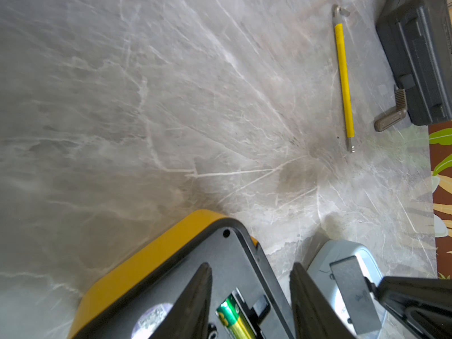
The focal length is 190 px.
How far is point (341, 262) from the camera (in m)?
0.12
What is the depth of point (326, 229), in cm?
23.7
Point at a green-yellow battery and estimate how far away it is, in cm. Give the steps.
Position in the image: (241, 324)
Edges: (225, 326), (243, 316)
Size in pixels = √((243 - 225)² + (326 - 316)²) = 21 px
Actual size ≈ 1.3 cm
Distance from the camera = focal length × actual size / size in pixels = 190 × 1.3 / 21 = 11.8 cm
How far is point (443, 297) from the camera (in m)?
0.10
